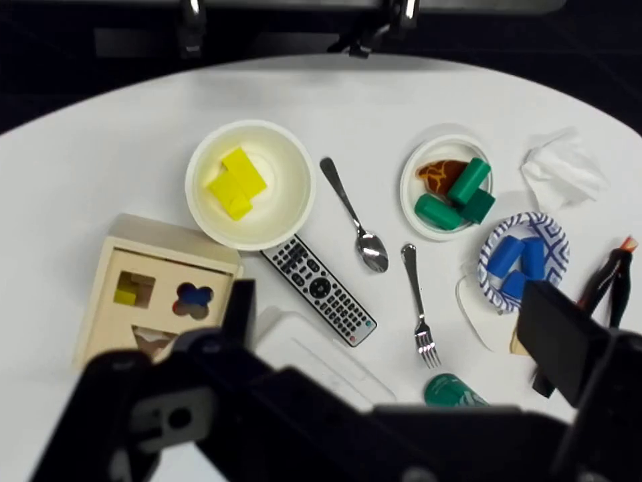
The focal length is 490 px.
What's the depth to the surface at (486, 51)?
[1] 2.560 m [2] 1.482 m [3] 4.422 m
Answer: [2]
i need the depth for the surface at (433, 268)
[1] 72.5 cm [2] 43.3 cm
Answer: [1]
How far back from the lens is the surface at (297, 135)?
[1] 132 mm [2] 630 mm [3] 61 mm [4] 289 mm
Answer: [2]
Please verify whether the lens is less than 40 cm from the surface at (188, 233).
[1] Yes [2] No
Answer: [2]
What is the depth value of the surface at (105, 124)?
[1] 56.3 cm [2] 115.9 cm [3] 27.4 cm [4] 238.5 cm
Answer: [1]
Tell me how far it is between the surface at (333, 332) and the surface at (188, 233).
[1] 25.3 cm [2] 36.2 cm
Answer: [1]
